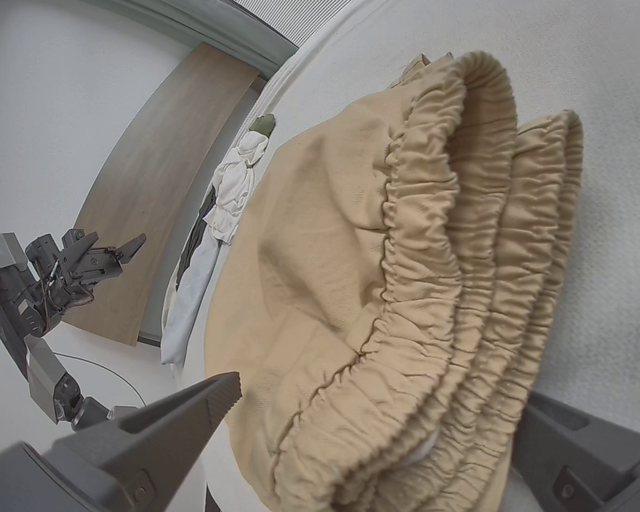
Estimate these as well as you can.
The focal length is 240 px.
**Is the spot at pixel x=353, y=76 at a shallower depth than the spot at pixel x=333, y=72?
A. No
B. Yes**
B. Yes

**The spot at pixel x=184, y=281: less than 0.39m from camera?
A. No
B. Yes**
A. No

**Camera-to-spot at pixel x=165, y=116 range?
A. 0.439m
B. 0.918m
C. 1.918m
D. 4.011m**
B. 0.918m

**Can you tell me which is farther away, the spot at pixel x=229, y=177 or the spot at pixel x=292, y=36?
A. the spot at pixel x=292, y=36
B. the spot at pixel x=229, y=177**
A. the spot at pixel x=292, y=36

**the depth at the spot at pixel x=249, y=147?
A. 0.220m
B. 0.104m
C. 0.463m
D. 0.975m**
C. 0.463m

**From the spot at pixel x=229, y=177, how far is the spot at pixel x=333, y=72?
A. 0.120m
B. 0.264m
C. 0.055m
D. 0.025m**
B. 0.264m

